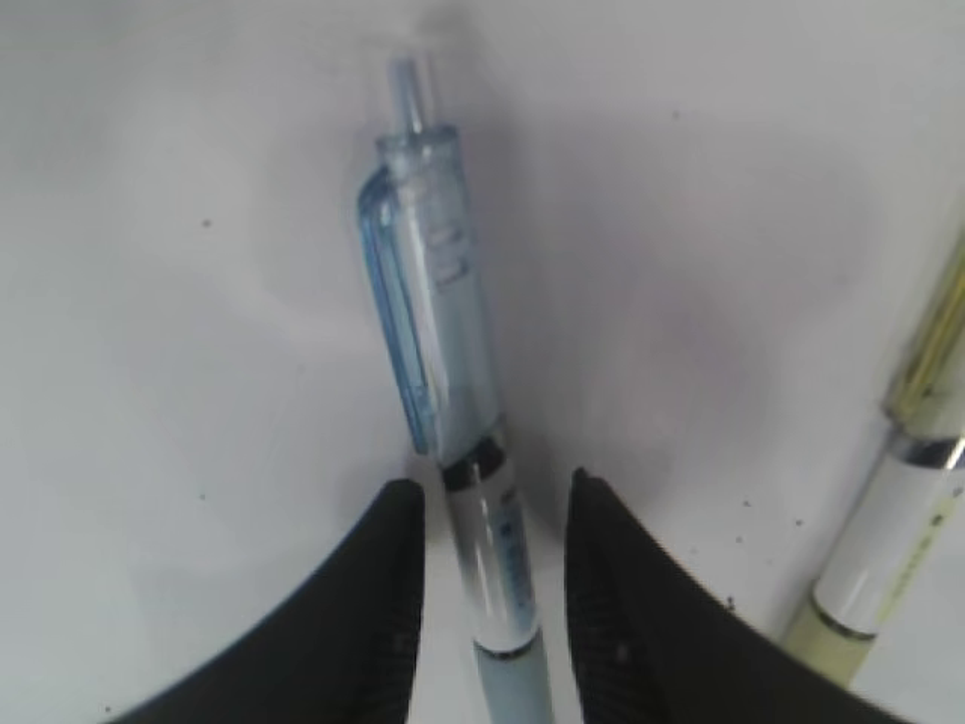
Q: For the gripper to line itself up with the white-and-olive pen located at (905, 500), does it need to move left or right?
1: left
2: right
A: 2
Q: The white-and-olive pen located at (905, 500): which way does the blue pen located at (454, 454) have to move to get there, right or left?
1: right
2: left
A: 1
